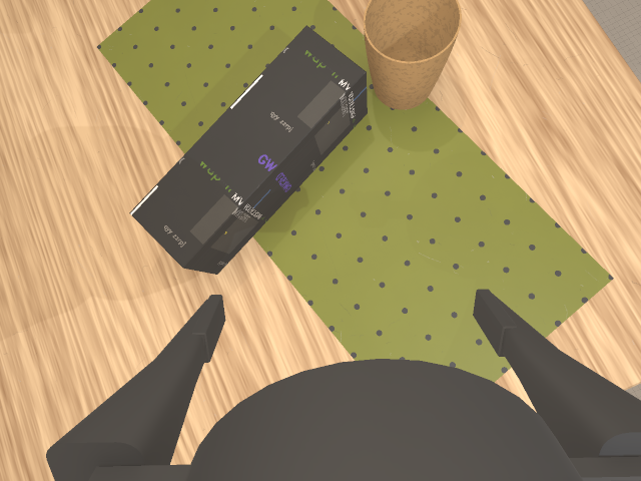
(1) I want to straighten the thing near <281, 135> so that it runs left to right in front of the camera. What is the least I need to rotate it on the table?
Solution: Approx. 47 deg.
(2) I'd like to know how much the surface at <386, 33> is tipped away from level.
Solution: Approx. 84 deg.
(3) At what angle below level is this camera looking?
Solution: Approx. 79 deg.
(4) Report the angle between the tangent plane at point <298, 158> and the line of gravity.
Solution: Approx. 0 deg.
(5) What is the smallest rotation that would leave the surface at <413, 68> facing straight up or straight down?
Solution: Approx. 88 deg.
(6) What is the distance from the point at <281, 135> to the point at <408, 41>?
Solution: Approx. 16 centimetres.
